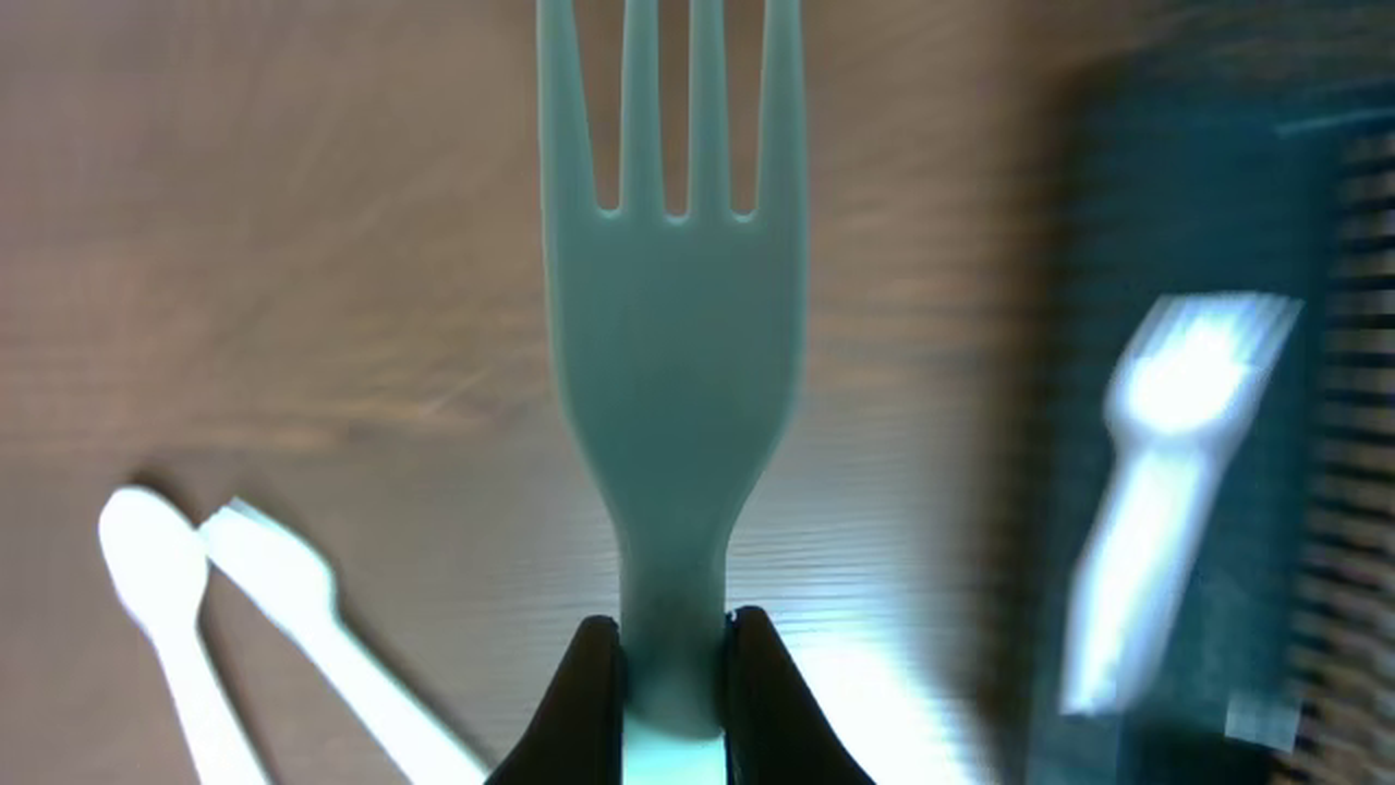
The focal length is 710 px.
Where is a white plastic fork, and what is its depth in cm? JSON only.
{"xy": [1204, 349], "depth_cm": 25.2}
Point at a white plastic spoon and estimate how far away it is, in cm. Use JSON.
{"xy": [153, 548], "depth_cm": 27.9}
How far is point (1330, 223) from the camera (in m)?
0.24
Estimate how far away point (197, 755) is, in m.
0.29
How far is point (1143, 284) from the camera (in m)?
0.25
